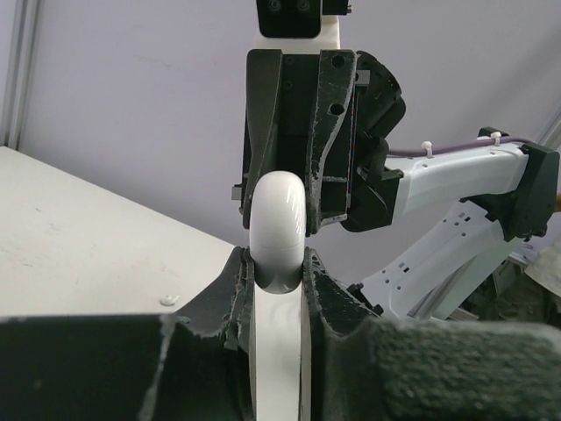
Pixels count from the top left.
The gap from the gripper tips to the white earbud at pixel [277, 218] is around 0.034 m.
